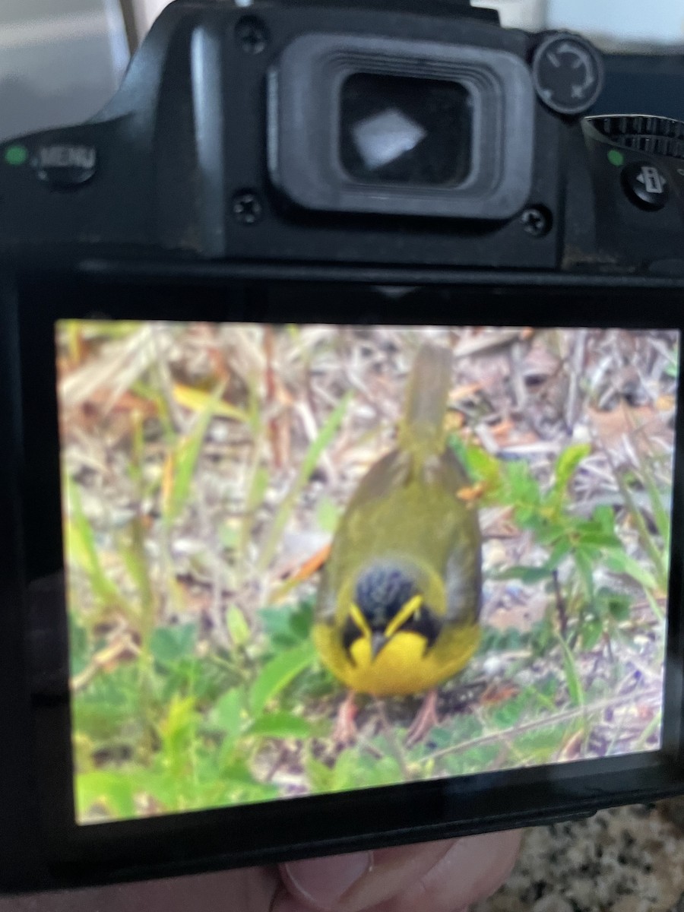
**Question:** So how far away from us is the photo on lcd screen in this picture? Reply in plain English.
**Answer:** The distance between the lens and the photo on lcd screen is 117 millimeters.

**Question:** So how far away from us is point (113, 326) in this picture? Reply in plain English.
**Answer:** The distance between the lens and point (113, 326) is 110 millimeters.

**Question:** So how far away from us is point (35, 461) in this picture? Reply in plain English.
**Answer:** The distance between the lens and point (35, 461) is 109 millimeters.

